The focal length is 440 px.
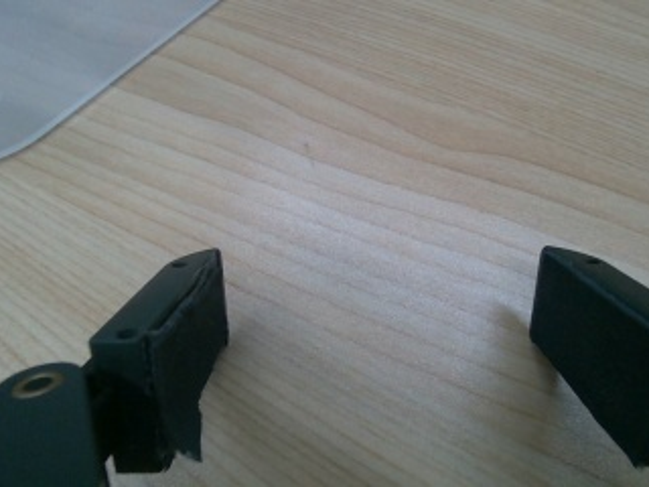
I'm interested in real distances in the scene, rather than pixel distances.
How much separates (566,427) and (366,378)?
0.146 ft

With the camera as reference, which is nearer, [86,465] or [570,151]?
[86,465]

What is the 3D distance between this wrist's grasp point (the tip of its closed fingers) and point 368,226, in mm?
13

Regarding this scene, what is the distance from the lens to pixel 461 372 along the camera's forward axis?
3.91 inches

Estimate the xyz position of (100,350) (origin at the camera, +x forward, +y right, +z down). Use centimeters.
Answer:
(6.1, -3.0, 1.4)

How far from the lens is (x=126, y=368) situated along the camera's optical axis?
6.1 centimetres

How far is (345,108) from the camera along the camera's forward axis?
0.464ft

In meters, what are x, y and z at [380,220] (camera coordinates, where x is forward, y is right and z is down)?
(0.120, 0.015, -0.006)

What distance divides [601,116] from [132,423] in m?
0.15

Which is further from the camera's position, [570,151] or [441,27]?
[441,27]

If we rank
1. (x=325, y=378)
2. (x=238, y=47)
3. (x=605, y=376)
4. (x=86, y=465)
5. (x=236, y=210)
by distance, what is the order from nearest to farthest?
1. (x=86, y=465)
2. (x=605, y=376)
3. (x=325, y=378)
4. (x=236, y=210)
5. (x=238, y=47)

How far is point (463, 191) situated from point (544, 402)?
58 mm

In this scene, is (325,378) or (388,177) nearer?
(325,378)

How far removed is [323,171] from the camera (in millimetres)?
129

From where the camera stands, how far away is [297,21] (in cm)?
16.5

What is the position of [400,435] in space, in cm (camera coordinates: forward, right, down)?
(9.3, 1.6, 4.1)

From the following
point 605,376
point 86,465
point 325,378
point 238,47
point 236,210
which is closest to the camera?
point 86,465

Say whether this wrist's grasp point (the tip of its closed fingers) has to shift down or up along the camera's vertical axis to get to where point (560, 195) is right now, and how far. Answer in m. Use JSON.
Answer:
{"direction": "up", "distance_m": 0.020}

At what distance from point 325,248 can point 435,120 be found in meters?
0.06

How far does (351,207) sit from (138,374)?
75 millimetres

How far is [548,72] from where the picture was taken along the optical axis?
147 millimetres

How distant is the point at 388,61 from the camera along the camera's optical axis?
0.498ft

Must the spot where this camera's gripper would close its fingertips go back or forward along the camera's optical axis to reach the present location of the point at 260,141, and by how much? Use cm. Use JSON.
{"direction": "forward", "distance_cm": 2.4}

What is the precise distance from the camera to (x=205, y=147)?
0.14 m

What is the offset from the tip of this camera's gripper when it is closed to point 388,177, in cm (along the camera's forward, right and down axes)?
(1.5, 0.5, -2.6)

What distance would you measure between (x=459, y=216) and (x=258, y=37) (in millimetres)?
99

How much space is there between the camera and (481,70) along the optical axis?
0.488 feet
